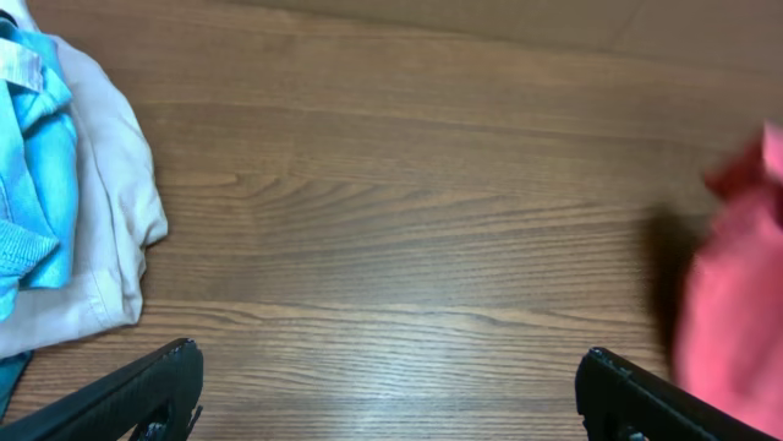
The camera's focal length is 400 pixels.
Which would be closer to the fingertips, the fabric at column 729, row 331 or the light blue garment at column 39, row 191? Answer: light blue garment
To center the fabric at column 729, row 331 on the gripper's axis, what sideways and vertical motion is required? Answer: right 0.294 m, down 0.164 m
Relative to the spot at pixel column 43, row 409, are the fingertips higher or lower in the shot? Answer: higher
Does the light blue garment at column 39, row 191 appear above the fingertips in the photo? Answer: yes
